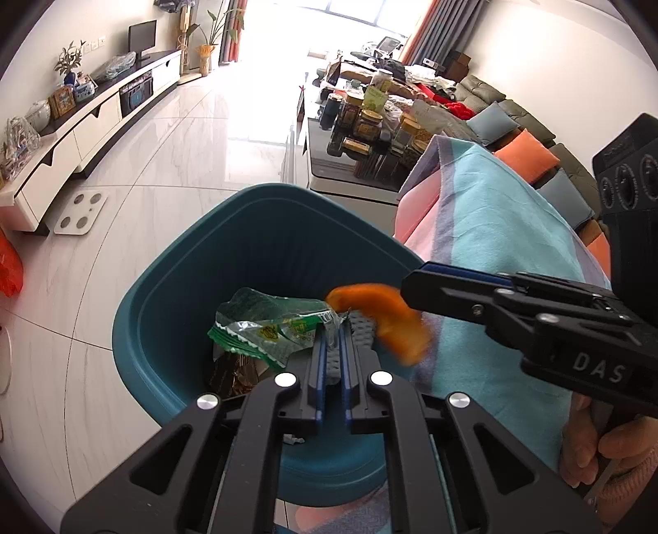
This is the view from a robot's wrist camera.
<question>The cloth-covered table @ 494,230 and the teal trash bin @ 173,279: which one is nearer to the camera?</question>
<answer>The teal trash bin</answer>
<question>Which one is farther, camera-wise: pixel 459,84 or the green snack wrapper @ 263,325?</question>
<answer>Pixel 459,84</answer>
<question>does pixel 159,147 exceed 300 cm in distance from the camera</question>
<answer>No</answer>
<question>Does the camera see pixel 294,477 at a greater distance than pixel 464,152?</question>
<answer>No</answer>
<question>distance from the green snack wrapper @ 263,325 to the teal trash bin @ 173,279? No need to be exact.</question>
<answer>About 8 cm</answer>
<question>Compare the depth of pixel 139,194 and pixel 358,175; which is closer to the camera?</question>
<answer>Pixel 358,175</answer>
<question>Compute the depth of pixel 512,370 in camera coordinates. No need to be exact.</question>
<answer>About 10 cm</answer>
